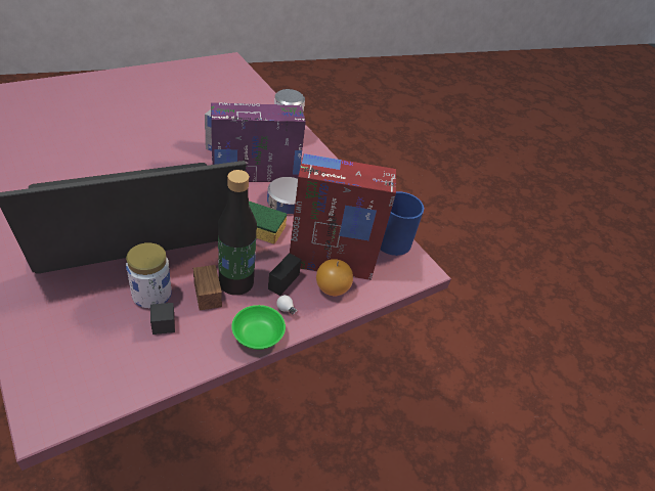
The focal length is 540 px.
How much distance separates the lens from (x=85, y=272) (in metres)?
0.903

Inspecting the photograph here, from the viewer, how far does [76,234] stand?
832mm

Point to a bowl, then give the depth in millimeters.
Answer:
(258, 326), 866 millimeters

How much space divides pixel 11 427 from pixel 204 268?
346 mm

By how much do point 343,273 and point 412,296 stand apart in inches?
5.93

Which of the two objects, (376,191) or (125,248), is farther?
(125,248)

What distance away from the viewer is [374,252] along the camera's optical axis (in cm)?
92.6

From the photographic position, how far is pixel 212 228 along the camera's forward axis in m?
0.951

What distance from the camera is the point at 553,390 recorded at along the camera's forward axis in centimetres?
197.4

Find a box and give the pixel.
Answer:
(341,213)

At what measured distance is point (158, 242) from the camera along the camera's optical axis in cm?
93.1

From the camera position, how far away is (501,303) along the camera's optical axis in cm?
225.0

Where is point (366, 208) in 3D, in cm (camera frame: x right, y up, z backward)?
(6.3, 6.0, -86.0)

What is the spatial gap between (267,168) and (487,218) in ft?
5.847

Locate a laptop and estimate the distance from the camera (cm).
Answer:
(117, 214), 82.3 cm

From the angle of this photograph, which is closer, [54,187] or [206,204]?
[54,187]

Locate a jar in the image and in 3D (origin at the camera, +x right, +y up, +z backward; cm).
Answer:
(148, 274), at (-27.0, -4.4, -81.1)

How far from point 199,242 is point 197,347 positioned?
0.731 ft

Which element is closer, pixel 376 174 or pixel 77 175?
pixel 376 174

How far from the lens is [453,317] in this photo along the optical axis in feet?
7.085

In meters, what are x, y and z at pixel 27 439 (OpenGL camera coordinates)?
(-0.391, -0.252, -0.697)
